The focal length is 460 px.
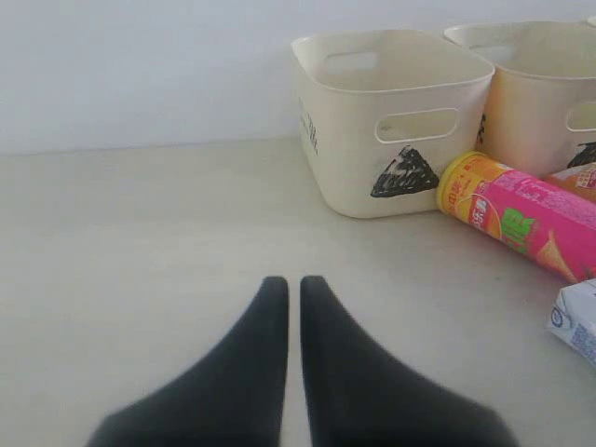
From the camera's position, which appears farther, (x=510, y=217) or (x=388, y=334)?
(x=510, y=217)

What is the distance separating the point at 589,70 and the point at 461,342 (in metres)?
0.412

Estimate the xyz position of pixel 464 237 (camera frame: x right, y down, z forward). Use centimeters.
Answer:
(16.7, 3.5, 45.8)

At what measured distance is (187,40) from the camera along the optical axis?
24.06 inches

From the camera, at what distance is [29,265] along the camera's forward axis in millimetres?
449

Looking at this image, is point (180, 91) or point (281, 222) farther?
point (180, 91)

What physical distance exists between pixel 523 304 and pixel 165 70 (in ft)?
1.691

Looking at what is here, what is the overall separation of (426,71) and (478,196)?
226mm

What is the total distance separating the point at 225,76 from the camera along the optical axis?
642 millimetres

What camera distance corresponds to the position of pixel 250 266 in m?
0.434

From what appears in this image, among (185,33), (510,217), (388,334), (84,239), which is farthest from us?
(185,33)

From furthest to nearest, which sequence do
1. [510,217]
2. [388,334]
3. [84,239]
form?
1. [84,239]
2. [510,217]
3. [388,334]

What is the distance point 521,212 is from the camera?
0.400 metres

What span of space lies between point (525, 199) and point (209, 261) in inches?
11.51

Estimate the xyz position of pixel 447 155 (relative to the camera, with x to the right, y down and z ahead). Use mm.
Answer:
(151, -47, 459)

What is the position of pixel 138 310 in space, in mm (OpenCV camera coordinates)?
(-134, 92, 391)

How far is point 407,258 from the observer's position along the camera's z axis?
0.436 m

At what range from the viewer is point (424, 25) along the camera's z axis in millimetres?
630

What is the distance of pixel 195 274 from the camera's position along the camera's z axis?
0.428 metres

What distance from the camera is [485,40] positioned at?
61.8cm

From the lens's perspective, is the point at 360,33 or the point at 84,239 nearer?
the point at 84,239

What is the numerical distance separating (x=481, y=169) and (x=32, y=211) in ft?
1.622

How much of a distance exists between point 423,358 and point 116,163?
483 millimetres
